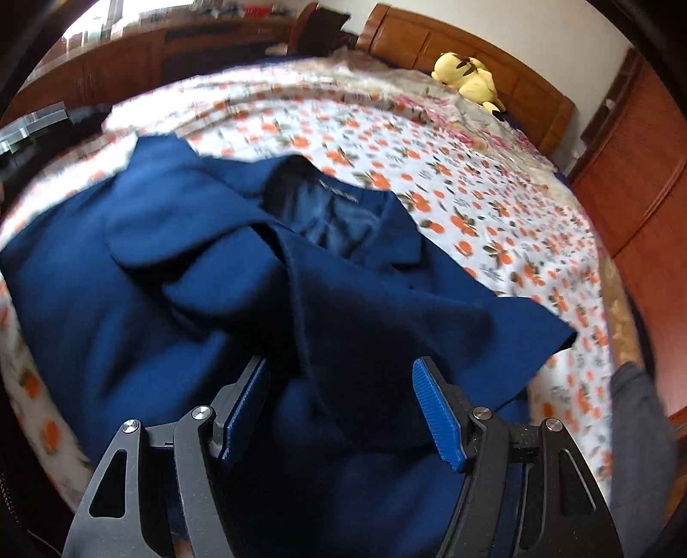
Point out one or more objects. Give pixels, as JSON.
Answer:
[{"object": "coat", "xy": [180, 275]}]

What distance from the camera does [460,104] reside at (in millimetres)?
1039

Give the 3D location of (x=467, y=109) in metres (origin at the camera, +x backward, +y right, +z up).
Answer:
(-1.021, 0.615, 0.934)

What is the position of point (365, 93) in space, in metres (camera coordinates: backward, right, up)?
(-0.534, 0.053, 0.499)

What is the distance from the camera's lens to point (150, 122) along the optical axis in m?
0.333

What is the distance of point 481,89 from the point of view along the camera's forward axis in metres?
1.083

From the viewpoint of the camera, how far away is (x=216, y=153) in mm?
317

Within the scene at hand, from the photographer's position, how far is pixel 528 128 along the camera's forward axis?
1.224 meters

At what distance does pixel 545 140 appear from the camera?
3.982ft

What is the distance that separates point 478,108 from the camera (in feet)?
3.442

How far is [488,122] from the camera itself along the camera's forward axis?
1.020 metres
